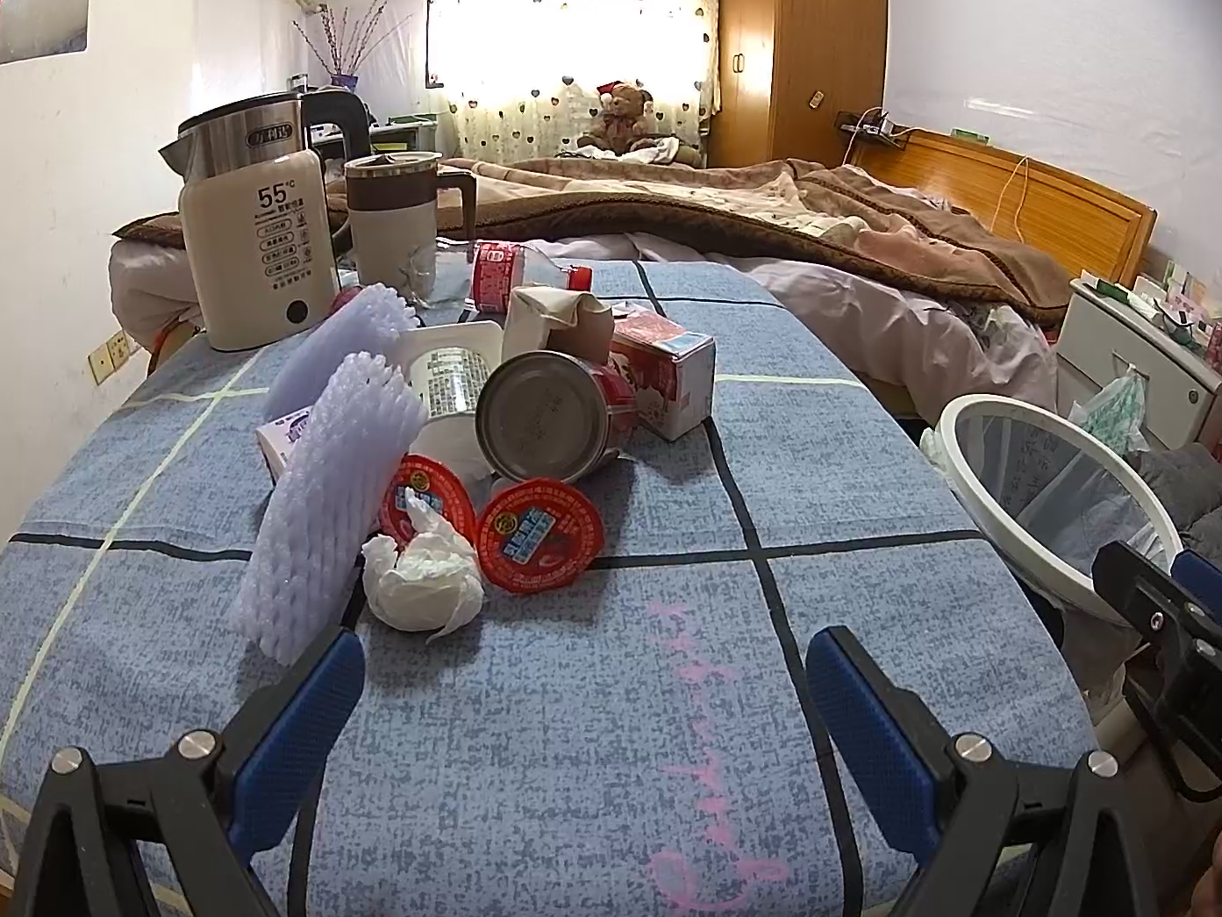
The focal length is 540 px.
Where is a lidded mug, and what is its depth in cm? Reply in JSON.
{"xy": [398, 223], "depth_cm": 40.5}
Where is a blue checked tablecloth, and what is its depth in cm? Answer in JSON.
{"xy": [556, 705], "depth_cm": 16.1}
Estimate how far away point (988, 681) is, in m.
0.16
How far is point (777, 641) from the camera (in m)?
0.18
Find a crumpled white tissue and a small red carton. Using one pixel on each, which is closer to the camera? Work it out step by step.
Crumpled white tissue: at (420, 578), depth ≈ 16.2 cm
Small red carton: at (664, 376), depth ≈ 26.3 cm
Comparison: 16.2 < 26.3
Closer: crumpled white tissue
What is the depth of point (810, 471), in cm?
27.0
